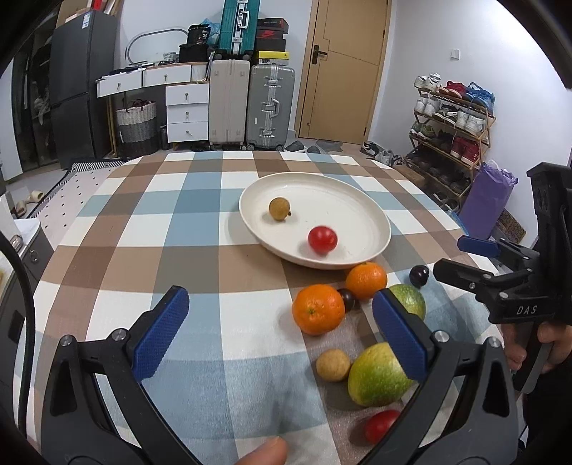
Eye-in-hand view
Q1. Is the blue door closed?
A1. Yes, but it's light brown.

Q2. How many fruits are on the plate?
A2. There are two fruits on the plate.

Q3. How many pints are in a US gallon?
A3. Eight pints

Q4. Compute the depth of the motion-blurred red tomato at (323, 240) in camera coordinates. Roughly is fine.
A4. About 24 cm.

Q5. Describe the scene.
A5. A table with a checked cloth holds a plate and assorted small fruits, with black gripper jaws reaching in from the bottom. Behind it are suitcases, a white desk, a door and a rack of shoes. Another black gripper is held by a hand at the right.

Q6. Say the depth of the white plate at (343, 204). Roughly is fine.
A6. About 35 cm from the camera.

